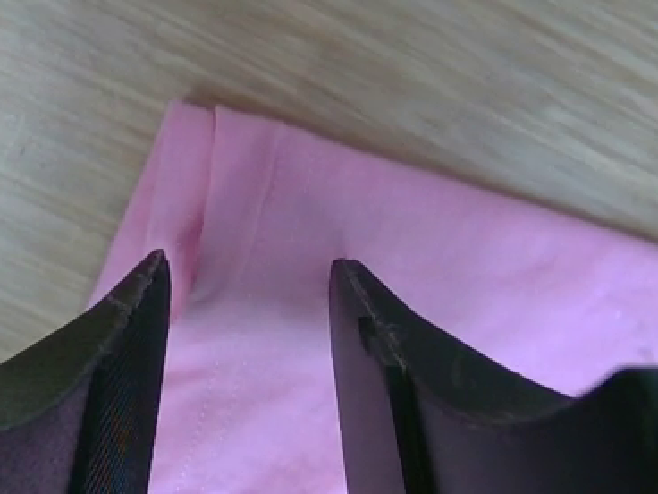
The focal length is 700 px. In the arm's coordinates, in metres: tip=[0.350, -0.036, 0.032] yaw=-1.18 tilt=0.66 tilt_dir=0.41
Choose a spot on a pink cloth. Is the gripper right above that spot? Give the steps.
Pink cloth: at (251, 203)
Going straight down, the gripper lands at: (255, 252)
Offset right in the image: about -0.001 m
Offset up in the image: about 0.011 m
Image right, in the arm's axes = (cos(yaw), sin(yaw)) = (cos(-1.18), sin(-1.18)) = (0.381, -0.925)
Image up, in the arm's axes = (-sin(yaw), cos(yaw)) = (0.925, 0.381)
Move = offset right * image right + offset up * image up = -0.001 * (0.381, -0.925) + 0.011 * (0.925, 0.381) = (0.010, 0.005) m
Goal = tip + move = (0.350, -0.036) + (0.010, 0.005) = (0.360, -0.031) m
Length of the move = sqrt(0.010^2 + 0.005^2) = 0.011 m
Lined up (within 0.02 m)? 0.011 < 0.02, so yes
